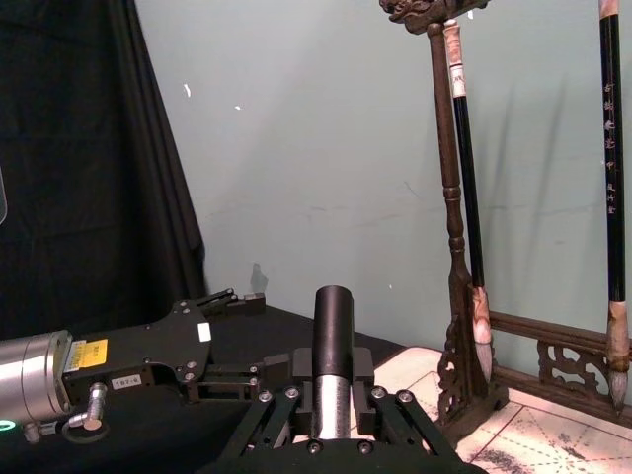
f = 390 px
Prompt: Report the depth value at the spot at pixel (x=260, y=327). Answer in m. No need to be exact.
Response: The depth is 0.66 meters.

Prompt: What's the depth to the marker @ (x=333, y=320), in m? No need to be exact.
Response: Its depth is about 0.17 meters.

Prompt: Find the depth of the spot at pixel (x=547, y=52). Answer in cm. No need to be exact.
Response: Its depth is about 34 centimeters.

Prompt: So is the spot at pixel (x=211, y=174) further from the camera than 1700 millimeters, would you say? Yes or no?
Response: No.

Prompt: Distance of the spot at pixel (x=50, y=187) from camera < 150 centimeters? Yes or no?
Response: Yes.

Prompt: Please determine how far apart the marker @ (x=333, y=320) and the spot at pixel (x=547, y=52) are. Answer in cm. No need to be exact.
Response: approx 33 centimeters

